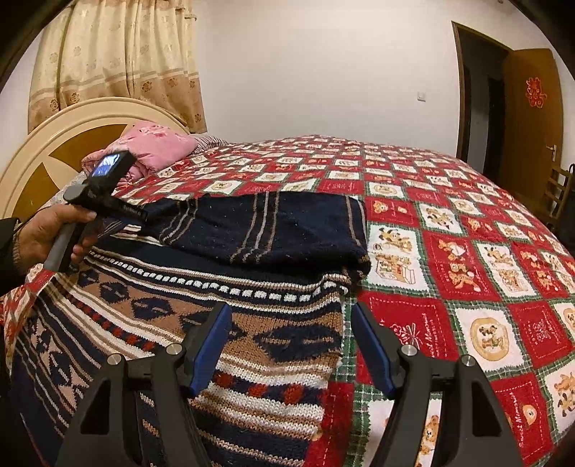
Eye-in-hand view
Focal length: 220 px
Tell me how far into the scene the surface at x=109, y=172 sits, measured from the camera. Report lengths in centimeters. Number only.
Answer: 22.0
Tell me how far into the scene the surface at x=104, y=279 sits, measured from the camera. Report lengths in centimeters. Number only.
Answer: 22.3
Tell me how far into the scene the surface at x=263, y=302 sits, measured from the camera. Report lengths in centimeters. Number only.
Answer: 19.2
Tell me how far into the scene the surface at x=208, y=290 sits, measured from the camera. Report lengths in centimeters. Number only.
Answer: 21.4
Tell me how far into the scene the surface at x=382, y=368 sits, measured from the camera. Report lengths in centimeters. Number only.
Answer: 6.8
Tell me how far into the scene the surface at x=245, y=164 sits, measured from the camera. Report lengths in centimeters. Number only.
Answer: 70.6
